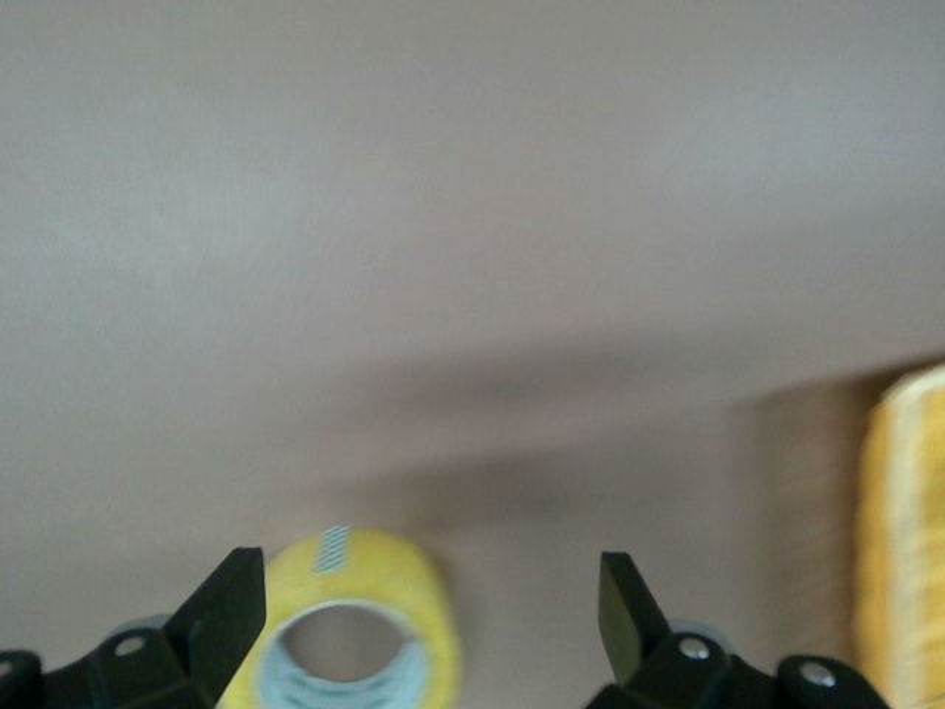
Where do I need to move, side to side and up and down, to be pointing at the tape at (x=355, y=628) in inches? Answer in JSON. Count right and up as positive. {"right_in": -2.2, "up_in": -4.3}
